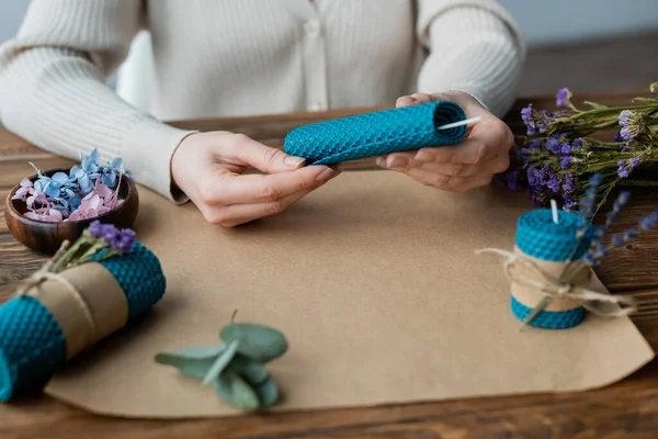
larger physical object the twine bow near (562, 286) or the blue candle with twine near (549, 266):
twine bow
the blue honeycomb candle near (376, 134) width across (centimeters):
3.5
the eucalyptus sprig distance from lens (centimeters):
72.9
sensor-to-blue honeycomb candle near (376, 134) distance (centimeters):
87.4
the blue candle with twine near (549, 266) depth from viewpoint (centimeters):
76.5
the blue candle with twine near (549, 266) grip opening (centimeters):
5.3
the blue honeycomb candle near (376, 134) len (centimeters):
15.0
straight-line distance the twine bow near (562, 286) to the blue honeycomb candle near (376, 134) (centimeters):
20.3
